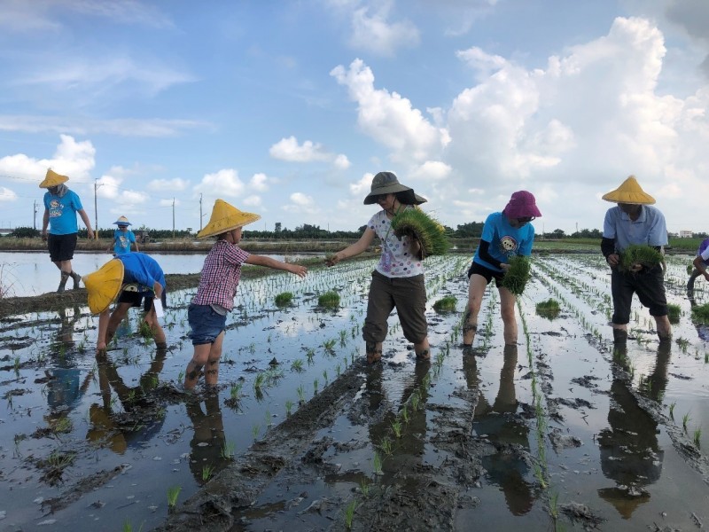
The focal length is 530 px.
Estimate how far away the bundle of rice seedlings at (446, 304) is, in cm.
797.5
